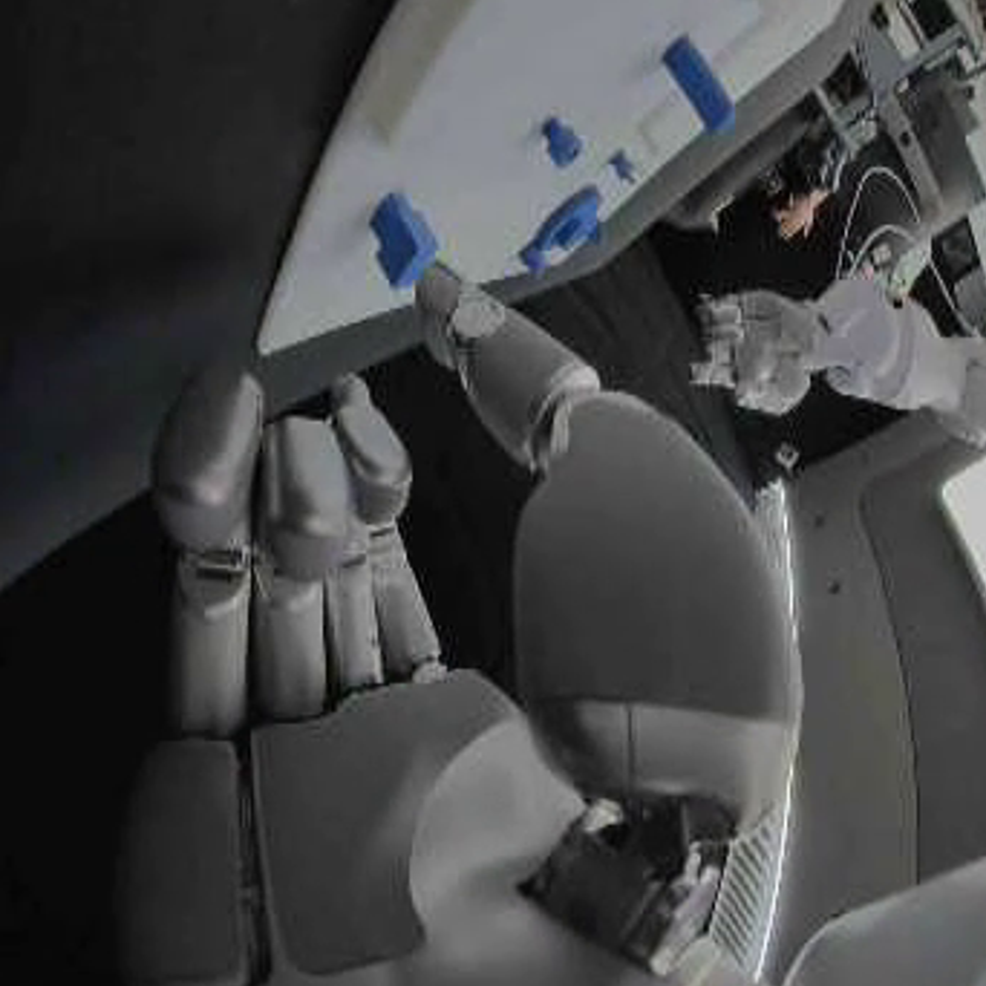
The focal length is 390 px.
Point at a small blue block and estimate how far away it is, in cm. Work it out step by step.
Position in the image: (407, 249)
Endpoints: (378, 252), (426, 225)
Size in pixels = √((426 - 378)² + (252 - 225)²) = 55 px
Physical size ≈ 1.8 cm
Distance from the camera = focal length · physical size / size in pixels = 390 · 1.8 / 55 = 12.8 cm
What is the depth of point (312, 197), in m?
0.108
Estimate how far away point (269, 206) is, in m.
0.108
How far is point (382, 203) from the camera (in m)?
0.125
